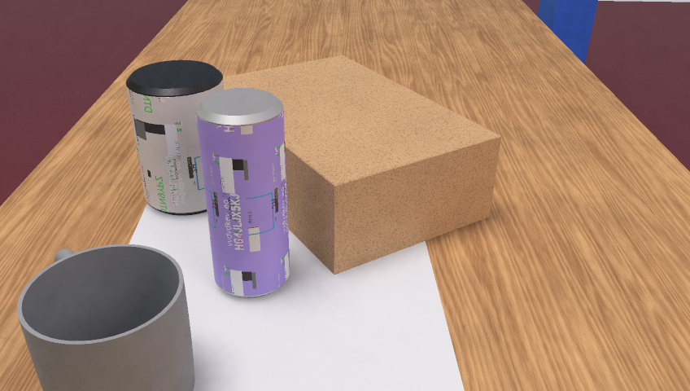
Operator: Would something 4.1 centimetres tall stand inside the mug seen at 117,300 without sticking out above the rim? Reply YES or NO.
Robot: YES
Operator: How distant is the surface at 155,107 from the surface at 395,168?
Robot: approx. 18.4 centimetres
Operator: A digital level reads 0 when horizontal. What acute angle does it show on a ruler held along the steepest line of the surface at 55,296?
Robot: approx. 90 degrees
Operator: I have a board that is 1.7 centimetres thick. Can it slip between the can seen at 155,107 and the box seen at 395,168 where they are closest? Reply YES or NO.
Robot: NO
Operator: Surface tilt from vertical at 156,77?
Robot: approx. 90 degrees
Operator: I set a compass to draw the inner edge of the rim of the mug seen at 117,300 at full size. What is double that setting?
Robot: approx. 7.6 centimetres
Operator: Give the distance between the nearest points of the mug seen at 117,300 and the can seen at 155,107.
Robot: approx. 12.7 centimetres
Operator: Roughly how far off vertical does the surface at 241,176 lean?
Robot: approx. 0 degrees
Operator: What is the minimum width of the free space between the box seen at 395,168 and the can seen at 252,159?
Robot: approx. 2.4 centimetres
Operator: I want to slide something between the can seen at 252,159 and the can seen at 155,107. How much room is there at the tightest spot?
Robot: approx. 7.1 centimetres
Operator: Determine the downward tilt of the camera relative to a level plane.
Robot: approx. 30 degrees
